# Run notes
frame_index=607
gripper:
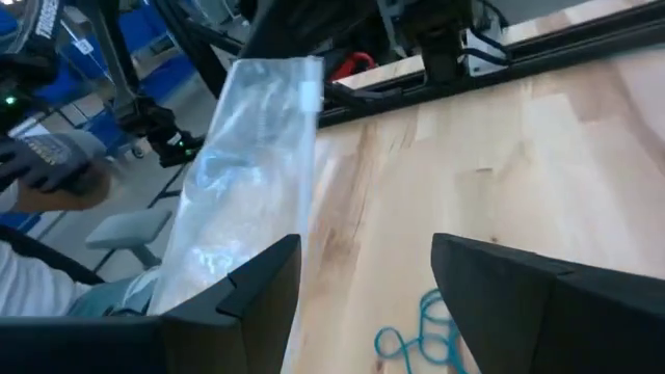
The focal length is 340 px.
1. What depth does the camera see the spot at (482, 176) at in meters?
0.350
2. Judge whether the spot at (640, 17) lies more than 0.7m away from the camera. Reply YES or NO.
NO
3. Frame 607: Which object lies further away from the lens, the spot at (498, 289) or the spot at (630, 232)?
spot at (630, 232)
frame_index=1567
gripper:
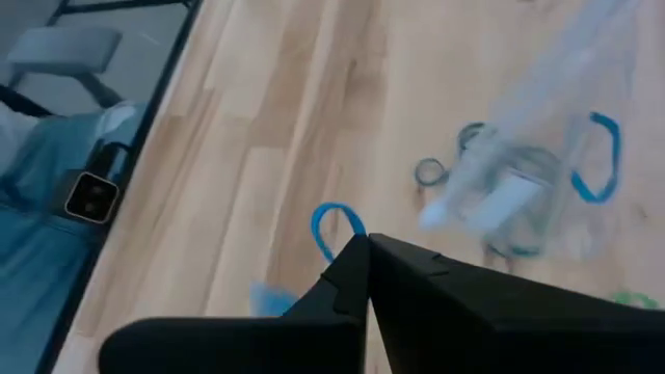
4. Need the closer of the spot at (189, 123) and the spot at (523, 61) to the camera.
spot at (523, 61)
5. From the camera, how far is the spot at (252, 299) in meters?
0.283
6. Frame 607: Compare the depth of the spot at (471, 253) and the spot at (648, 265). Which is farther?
spot at (648, 265)
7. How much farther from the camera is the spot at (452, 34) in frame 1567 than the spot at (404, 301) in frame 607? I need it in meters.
0.047
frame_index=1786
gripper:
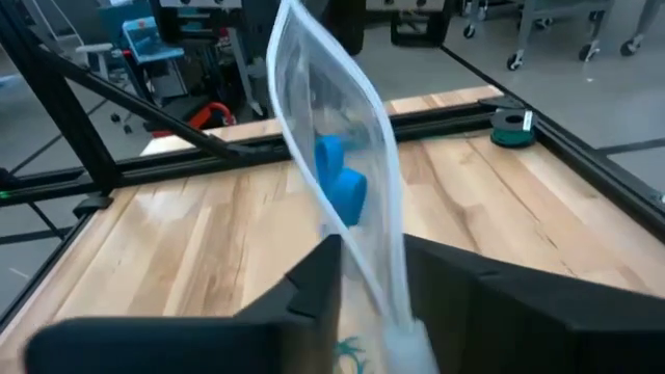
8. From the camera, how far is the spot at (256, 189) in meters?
0.527
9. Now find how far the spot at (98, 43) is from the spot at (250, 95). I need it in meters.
1.110
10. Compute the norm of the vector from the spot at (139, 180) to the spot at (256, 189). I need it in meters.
0.228
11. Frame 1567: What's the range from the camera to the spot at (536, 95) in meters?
0.286
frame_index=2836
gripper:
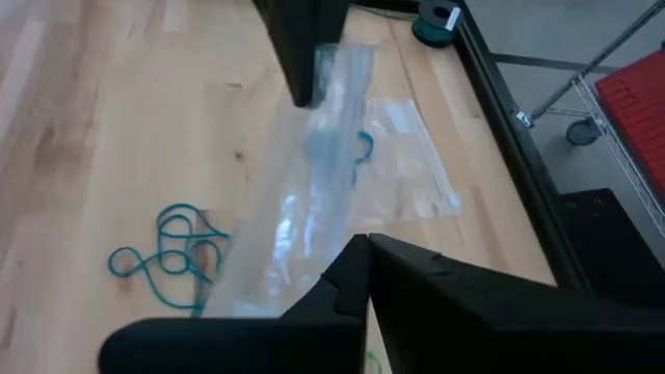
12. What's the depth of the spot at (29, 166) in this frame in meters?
0.285
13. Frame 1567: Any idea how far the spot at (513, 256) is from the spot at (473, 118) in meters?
0.123
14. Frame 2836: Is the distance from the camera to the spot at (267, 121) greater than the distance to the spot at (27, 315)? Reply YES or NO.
YES
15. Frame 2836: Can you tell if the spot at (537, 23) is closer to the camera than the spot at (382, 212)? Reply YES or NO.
NO
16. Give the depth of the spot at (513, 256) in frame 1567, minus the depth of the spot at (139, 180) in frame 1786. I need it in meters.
-0.341
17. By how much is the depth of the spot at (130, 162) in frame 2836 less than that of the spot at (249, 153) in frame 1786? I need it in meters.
0.269
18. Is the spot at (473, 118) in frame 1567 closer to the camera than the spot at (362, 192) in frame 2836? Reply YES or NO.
YES
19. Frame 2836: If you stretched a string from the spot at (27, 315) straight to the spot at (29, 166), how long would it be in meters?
0.127
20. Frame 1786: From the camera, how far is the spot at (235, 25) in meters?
0.212
